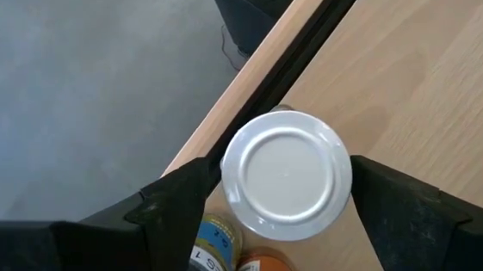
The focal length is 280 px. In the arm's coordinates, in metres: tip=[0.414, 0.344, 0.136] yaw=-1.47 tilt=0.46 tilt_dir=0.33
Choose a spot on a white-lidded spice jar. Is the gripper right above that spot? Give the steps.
White-lidded spice jar: pixel (287, 175)
Where the gripper would land: (275, 168)
Gap right in the image ~ 0.004 m
Gap up in the image ~ 0.000 m
Image right, in the arm's axes = (cos(yaw), sin(yaw)) = (cos(-1.47), sin(-1.47)) = (0.101, -0.995)
Image up, in the arm's axes = (-sin(yaw), cos(yaw)) = (0.995, 0.101)
Move = gap right * image right + gap up * image up = 0.004 * (0.101, -0.995) + 0.000 * (0.995, 0.101) = (0.000, -0.004) m
New position = tip + move = (0.414, 0.344) + (0.000, -0.004) = (0.414, 0.340) m
Length of the move = sqrt(0.000**2 + (-0.004)**2) = 0.004 m
Lined up (within 0.02 m)? 0.004 < 0.02, so yes
